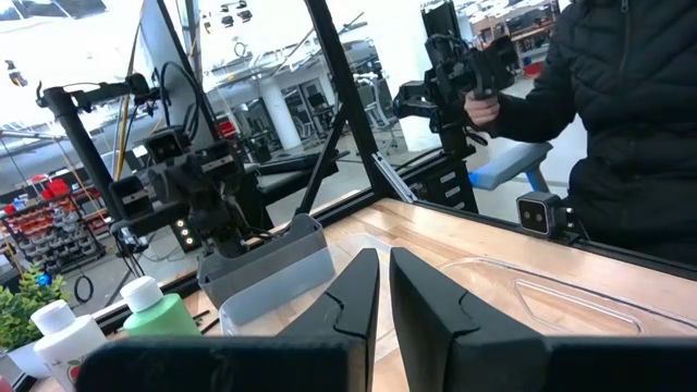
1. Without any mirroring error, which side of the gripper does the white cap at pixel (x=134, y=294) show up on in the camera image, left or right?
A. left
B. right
A
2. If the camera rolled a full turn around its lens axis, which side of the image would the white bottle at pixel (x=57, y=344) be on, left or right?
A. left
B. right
A
